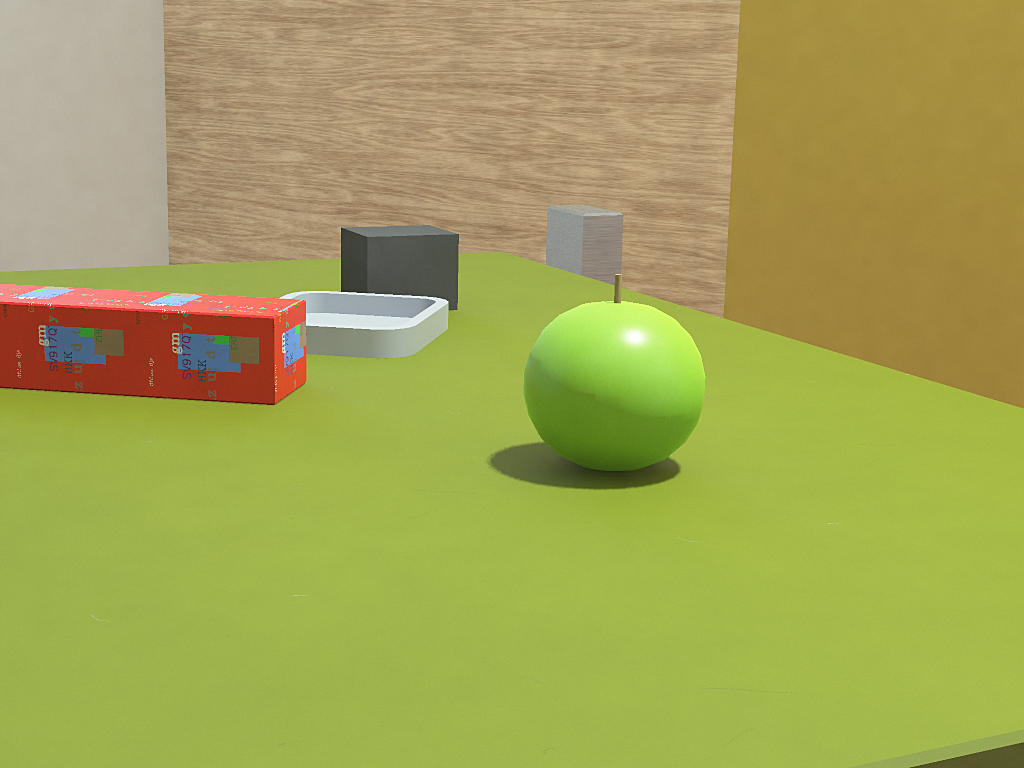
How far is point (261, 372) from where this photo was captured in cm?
65.2

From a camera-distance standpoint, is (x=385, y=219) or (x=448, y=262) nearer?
(x=448, y=262)

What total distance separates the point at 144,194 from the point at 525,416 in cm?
340.9

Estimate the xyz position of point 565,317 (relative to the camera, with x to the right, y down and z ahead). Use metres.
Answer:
(0.019, -0.023, 0.557)

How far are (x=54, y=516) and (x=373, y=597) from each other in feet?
0.413

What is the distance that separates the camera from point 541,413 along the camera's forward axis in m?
0.551

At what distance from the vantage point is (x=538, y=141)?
11.102 ft

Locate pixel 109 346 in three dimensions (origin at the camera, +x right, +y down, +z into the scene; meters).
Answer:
(-0.169, -0.016, 0.660)

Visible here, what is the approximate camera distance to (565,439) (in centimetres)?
54.8

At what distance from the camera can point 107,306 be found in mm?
660

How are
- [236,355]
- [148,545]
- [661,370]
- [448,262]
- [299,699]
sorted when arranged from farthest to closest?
[448,262] > [236,355] > [661,370] > [148,545] > [299,699]

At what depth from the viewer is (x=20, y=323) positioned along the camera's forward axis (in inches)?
26.18

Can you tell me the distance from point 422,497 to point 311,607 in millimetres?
109

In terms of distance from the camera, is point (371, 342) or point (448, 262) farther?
point (448, 262)

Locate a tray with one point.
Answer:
(370, 316)

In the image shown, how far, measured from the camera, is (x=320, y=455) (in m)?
0.578

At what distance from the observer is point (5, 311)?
665mm

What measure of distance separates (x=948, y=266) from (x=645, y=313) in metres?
0.520
